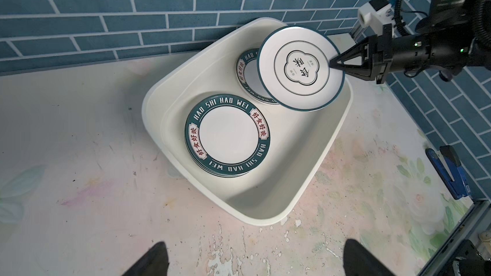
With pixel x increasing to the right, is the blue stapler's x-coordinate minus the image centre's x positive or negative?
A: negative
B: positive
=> B
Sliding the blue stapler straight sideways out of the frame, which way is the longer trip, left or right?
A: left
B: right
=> A
